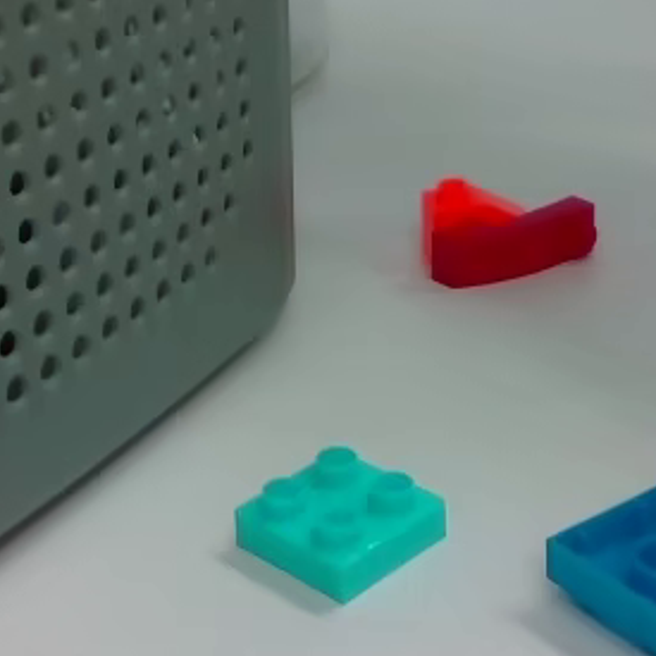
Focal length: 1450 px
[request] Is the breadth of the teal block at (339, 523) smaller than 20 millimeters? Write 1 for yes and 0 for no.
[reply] 0
